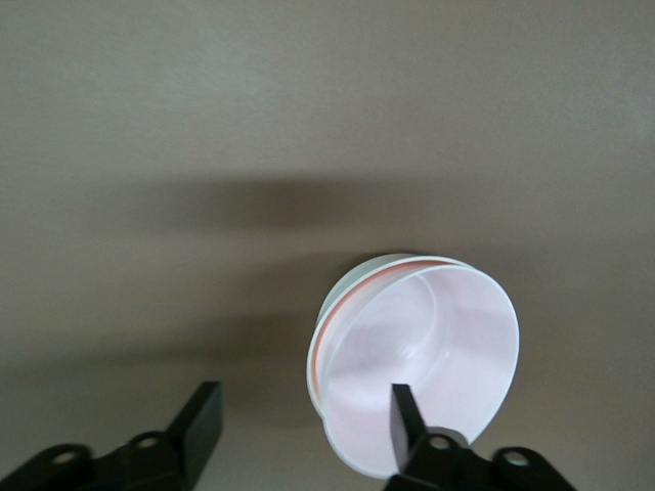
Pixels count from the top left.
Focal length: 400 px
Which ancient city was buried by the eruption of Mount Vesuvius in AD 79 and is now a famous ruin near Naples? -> Pompeii
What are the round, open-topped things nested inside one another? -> They look like a stack of cups or bowls.
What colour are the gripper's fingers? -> The gripper's fingers are black.
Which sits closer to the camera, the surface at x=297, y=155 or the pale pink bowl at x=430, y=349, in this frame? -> The surface at x=297, y=155.
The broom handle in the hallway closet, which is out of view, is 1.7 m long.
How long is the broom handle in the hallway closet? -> The broom handle is 1.7 m long.
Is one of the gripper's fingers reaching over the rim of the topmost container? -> Yes, one finger overlaps the edge of the topmost container.
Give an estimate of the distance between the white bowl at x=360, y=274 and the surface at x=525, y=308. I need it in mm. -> About 130mm.
